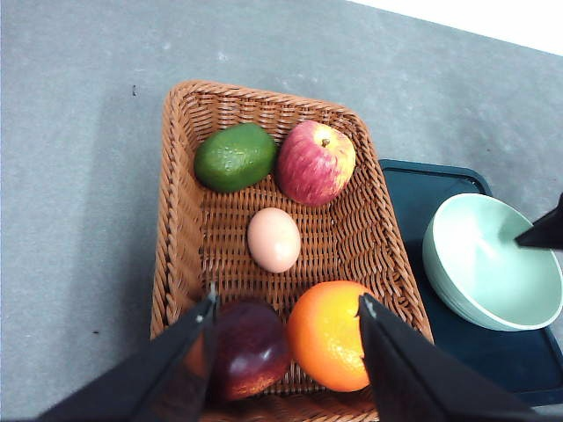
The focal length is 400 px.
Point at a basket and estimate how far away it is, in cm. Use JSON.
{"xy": [350, 237], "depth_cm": 37.4}
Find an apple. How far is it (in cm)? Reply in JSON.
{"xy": [318, 154], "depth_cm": 34.3}
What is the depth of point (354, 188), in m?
0.392
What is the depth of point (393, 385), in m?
0.095
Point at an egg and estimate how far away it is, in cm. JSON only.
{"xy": [274, 237], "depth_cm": 32.3}
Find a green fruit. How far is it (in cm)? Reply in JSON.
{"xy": [235, 157], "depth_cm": 33.7}
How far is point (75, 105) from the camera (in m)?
0.391
